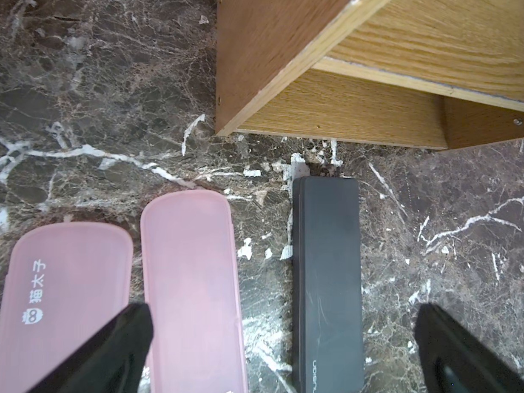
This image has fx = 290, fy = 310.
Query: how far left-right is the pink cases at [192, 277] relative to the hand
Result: Should be 2.9 in left.
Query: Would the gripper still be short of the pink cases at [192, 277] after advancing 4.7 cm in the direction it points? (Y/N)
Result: Y
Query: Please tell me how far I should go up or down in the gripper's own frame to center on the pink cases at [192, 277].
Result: The gripper should go 4.0 in down.
